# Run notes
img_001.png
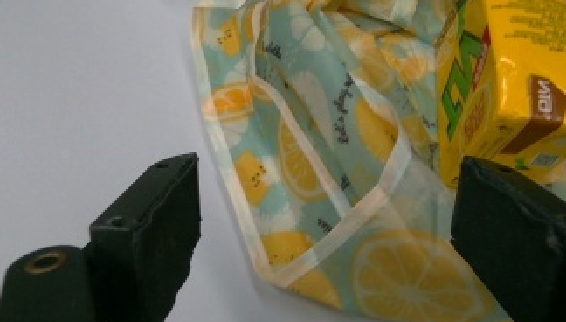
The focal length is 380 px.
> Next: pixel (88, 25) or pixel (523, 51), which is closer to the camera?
Pixel (523, 51)
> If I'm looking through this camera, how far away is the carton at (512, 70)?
15.2 centimetres
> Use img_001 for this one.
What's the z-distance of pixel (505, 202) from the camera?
7.7 centimetres
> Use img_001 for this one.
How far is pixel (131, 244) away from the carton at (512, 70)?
15.7 centimetres
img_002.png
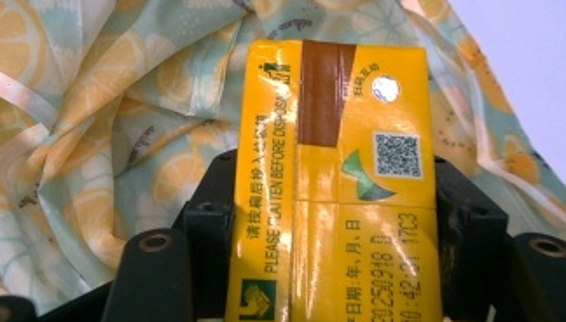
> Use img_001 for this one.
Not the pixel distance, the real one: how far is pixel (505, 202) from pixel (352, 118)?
8.4 centimetres
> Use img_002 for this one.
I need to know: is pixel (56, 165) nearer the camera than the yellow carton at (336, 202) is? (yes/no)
No
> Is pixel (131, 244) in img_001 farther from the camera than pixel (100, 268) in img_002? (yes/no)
No
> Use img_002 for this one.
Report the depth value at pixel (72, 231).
14.0 centimetres
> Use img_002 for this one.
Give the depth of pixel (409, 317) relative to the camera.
7.1 centimetres
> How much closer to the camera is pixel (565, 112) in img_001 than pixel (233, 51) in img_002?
4.5 centimetres
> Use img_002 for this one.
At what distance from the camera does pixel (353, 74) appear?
8.3 centimetres
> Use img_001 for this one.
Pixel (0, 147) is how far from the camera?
20.6 centimetres
